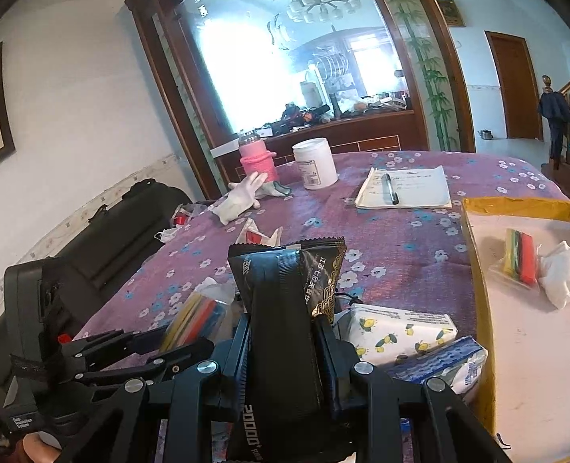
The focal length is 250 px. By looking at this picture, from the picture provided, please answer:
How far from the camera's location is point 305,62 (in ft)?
3.780

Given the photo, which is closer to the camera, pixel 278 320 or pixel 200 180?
pixel 278 320

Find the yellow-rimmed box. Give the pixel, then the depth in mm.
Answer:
(481,301), 147 mm

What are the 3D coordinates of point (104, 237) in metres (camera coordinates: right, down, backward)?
(-0.984, 0.008, -1.082)

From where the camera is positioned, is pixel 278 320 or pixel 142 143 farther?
pixel 142 143

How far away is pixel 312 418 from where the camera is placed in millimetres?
65

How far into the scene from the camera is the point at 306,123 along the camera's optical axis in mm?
1227

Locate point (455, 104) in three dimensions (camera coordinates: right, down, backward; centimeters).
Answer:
(85.8, -67.0, -89.7)

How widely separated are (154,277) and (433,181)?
0.583 metres

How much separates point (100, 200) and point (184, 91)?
92.4 centimetres

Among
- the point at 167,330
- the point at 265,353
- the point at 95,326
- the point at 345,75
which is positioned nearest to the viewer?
the point at 265,353

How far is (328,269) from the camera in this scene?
0.122 metres

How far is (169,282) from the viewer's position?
0.398 meters

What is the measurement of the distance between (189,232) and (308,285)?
0.509m

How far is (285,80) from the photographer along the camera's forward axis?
1.293m

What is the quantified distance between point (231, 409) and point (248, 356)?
27 mm

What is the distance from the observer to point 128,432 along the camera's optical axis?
3.8cm

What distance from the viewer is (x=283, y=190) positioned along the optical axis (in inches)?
22.81
